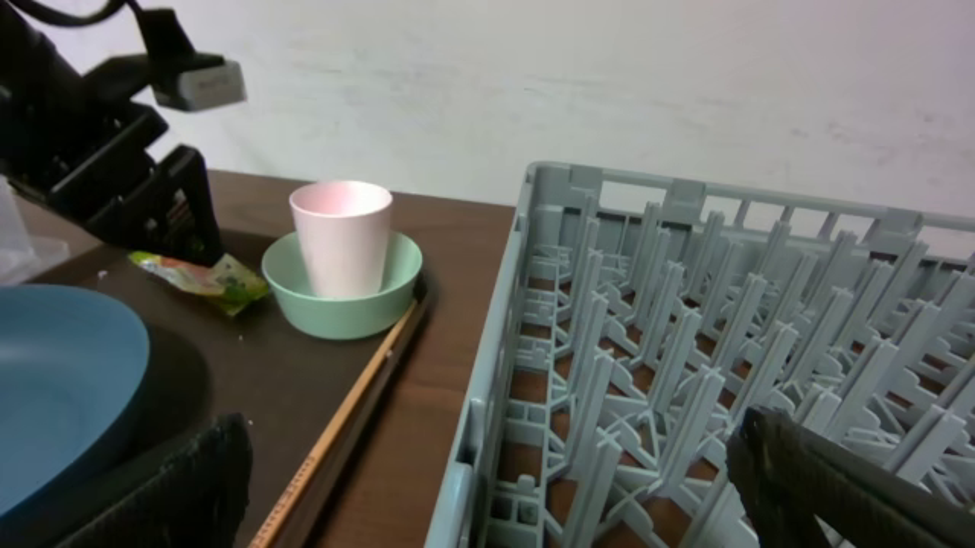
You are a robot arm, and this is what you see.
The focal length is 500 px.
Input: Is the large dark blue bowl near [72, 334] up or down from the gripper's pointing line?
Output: Down.
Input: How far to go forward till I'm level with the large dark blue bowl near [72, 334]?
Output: About 19.6 cm.
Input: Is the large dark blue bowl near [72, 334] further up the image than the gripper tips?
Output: Yep.
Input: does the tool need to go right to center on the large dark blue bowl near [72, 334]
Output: Nope.
